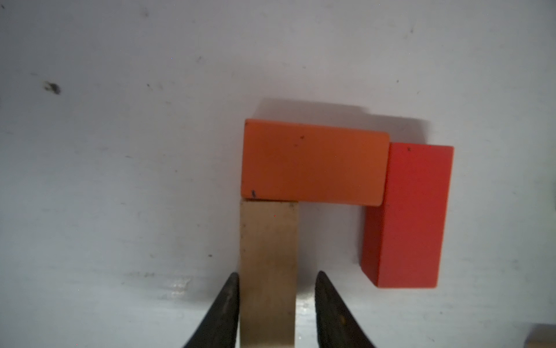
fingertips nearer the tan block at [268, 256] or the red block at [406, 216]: tan block
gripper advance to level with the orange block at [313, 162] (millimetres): 9
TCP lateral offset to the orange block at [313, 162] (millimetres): 15 right
